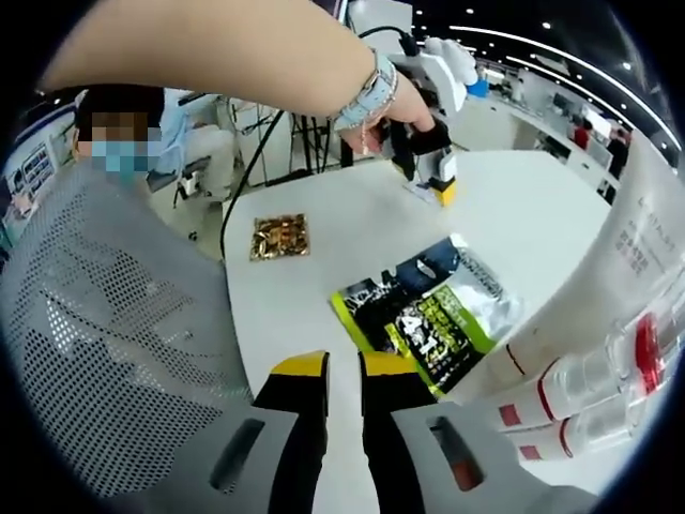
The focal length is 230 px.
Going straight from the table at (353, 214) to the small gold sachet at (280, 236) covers 9 cm.
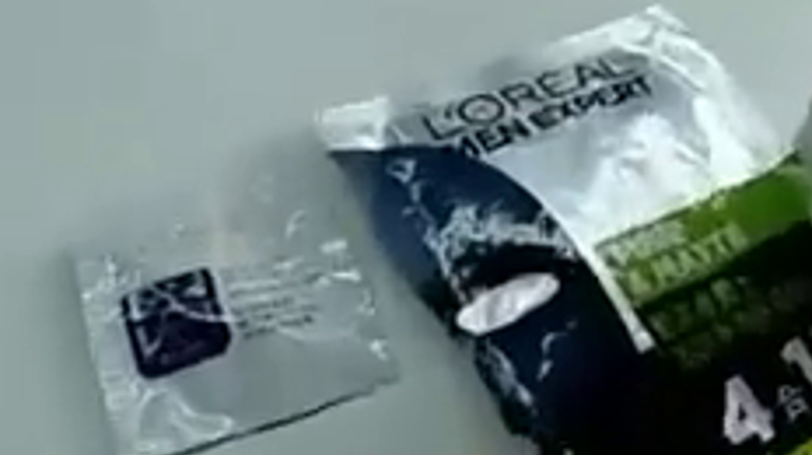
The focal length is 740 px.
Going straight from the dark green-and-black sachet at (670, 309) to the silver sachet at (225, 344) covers 10 cm.
